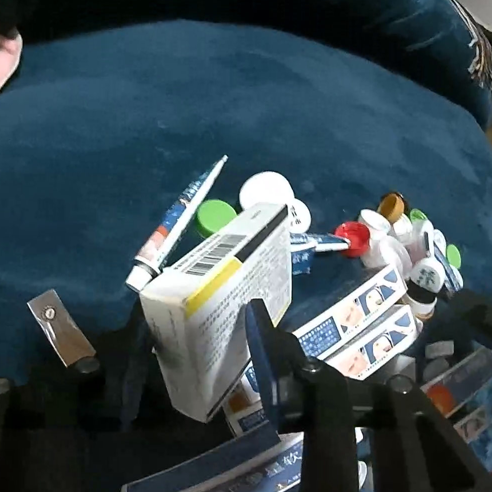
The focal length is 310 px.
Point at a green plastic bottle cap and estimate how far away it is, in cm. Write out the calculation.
Pixel: (216, 217)
Endpoints: (196, 227), (227, 203)
Apparent span = √((227 − 196)² + (227 − 203)²) = 39 px
Physical span ≈ 2.9 cm
Depth = focal length × physical span / apparent span = 310 × 2.9 / 39 = 23.1 cm
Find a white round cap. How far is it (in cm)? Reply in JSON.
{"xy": [265, 192], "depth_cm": 21.7}
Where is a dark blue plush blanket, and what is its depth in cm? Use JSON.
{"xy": [115, 137], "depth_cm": 25.1}
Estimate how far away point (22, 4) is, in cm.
24.9
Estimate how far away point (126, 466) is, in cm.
13.7
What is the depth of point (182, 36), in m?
0.358
